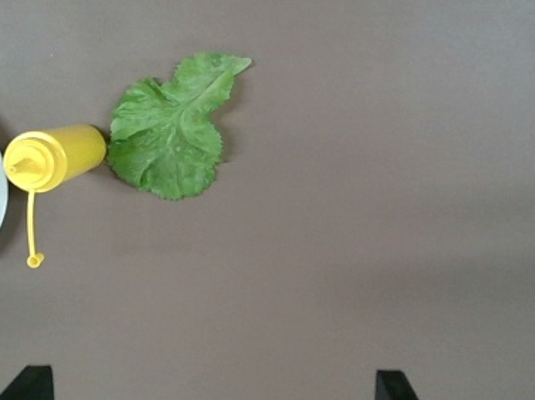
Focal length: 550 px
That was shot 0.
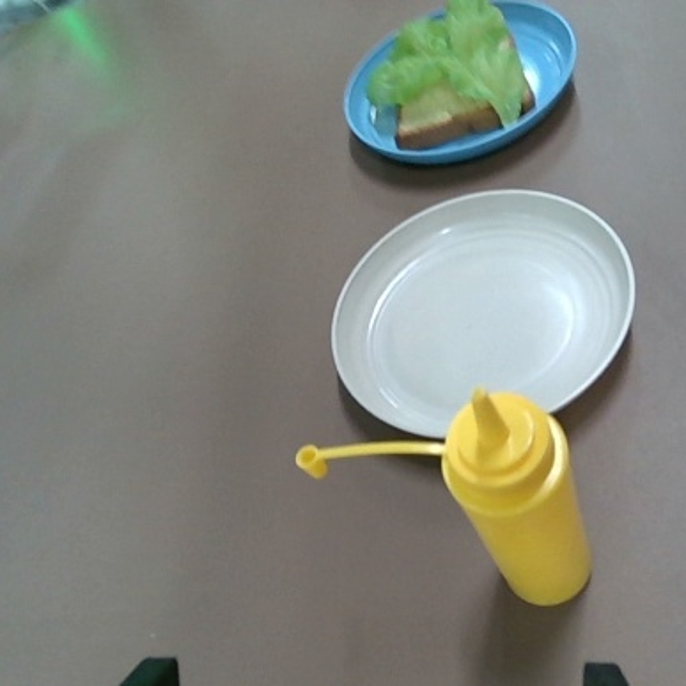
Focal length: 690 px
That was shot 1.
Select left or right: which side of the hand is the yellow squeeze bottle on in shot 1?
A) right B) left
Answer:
A
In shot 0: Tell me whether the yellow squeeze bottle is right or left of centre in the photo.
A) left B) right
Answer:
A
